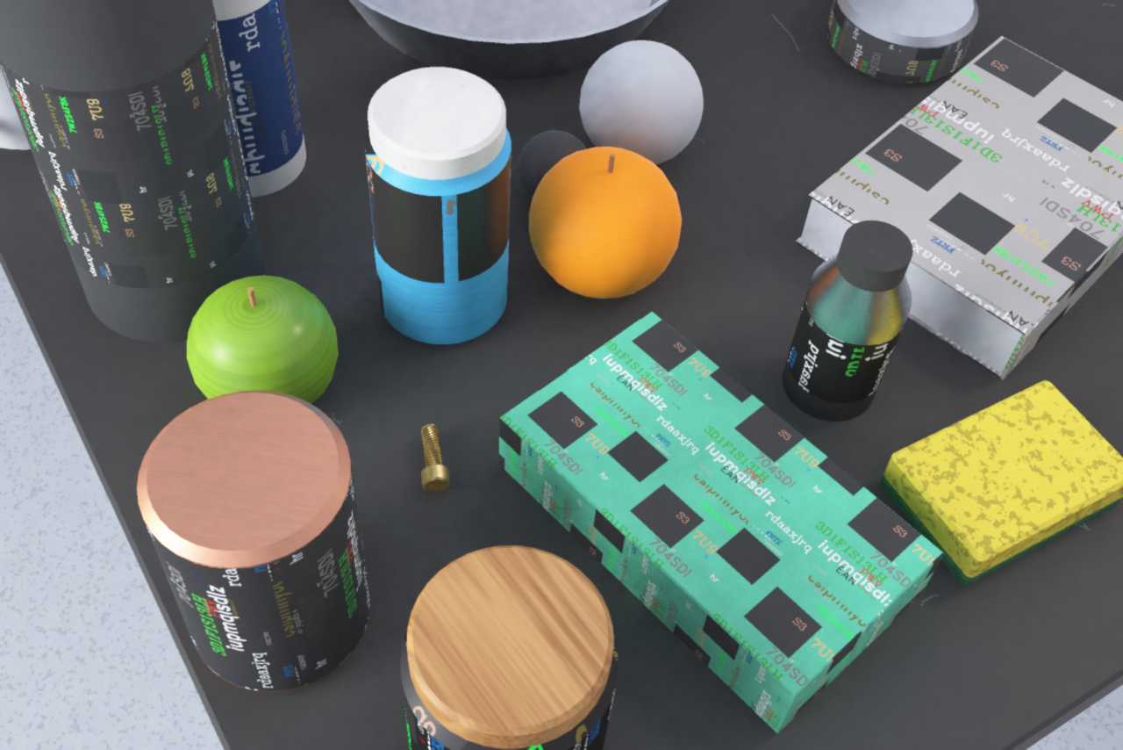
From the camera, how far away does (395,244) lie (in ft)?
1.88

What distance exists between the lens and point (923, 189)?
659 mm

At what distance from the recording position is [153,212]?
1.806 ft

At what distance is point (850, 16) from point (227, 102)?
0.38 m

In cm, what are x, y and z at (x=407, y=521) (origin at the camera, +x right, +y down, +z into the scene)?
(-6.8, 6.5, 56.5)

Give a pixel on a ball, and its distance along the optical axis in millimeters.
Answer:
[642,100], 658 millimeters

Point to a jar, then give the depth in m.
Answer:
[439, 203], 0.543 m

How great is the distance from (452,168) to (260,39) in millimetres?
145

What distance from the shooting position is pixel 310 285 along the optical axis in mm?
645

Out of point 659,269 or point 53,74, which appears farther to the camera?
point 659,269

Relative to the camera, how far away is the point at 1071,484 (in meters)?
0.56

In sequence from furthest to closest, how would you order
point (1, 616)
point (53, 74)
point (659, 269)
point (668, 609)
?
point (1, 616) → point (659, 269) → point (668, 609) → point (53, 74)

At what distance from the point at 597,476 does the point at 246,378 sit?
0.16m

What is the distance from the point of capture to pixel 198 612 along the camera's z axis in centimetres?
46.5

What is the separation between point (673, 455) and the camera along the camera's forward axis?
0.55 meters

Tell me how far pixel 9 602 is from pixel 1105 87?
1.33 meters

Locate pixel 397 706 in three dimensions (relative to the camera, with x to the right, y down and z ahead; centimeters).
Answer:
(-6.6, 13.3, 51.3)

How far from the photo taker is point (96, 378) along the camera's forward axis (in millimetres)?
603

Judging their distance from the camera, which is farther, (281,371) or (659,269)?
(659,269)
